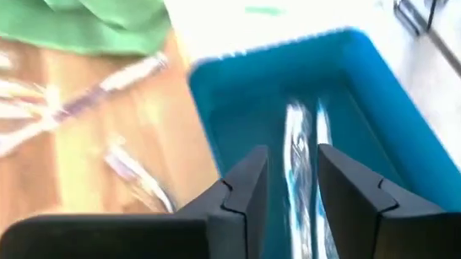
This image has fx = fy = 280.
Which sideways direction, as seen in the image, moves the gripper away from the toothbrush at (143, 68)?
right

would the gripper's fingertips end up beyond the toothbrush at (143, 68) after going 0.1m forward?
no

Quick check: does the blue bin at (328, 67) need to move right to match the stationary gripper's horizontal position?
no

